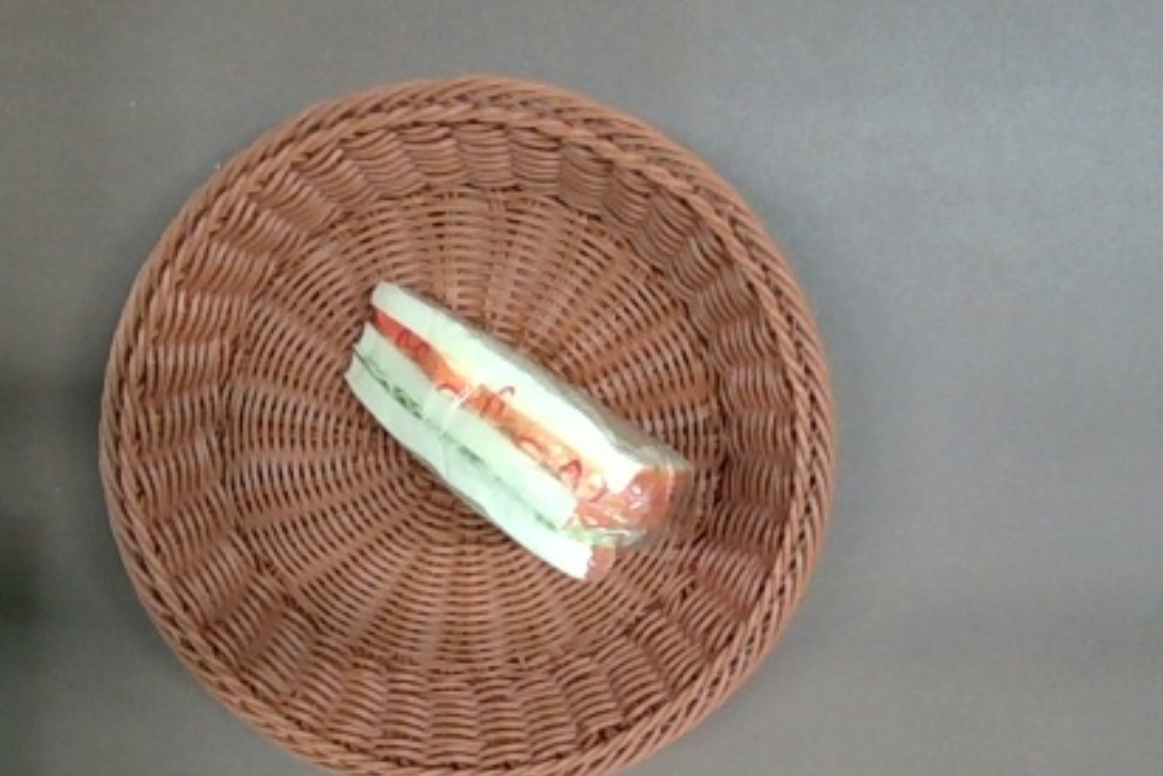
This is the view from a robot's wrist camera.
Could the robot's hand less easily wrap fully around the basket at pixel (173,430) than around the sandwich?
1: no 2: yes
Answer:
2
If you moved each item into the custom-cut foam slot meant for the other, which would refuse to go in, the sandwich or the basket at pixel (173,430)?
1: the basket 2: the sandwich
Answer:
1
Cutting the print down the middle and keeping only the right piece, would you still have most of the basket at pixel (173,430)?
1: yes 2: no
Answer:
2
